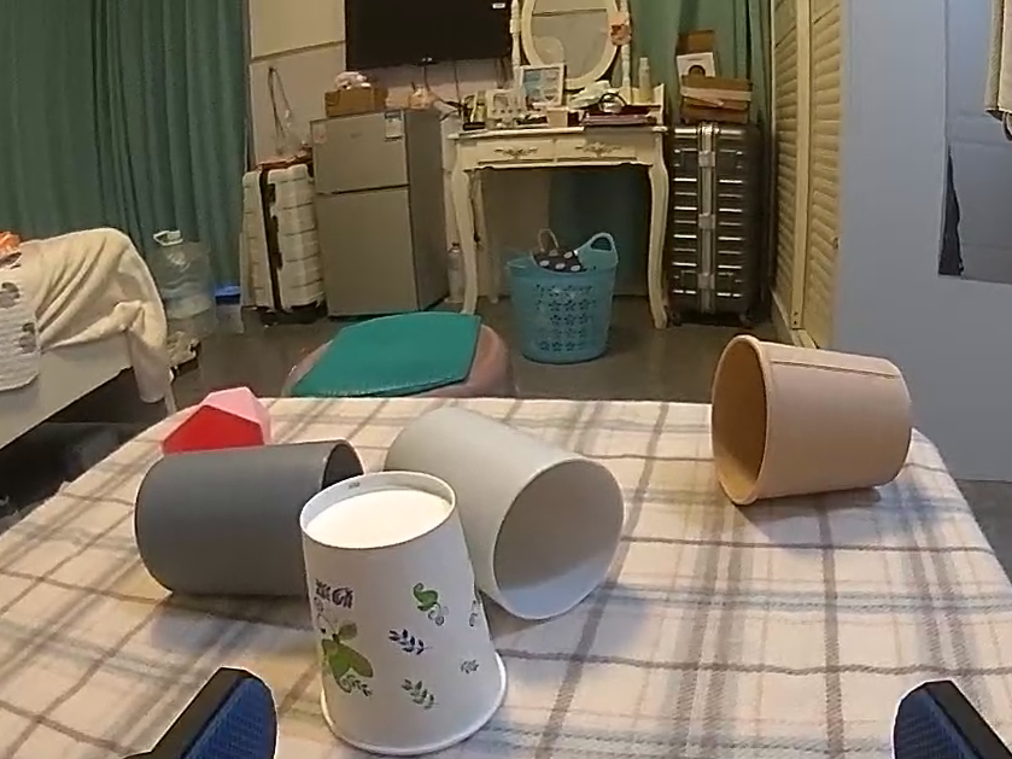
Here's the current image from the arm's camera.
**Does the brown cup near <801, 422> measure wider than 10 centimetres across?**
No

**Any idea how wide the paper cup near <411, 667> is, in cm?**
5.7 centimetres, roughly.

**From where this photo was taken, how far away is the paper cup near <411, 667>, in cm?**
The depth is 23.1 centimetres.

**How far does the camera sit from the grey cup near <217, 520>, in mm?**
293 millimetres from the camera.

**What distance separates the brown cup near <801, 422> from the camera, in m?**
The depth is 0.351 metres.

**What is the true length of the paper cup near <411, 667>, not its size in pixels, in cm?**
Around 9.8 centimetres, longest side.

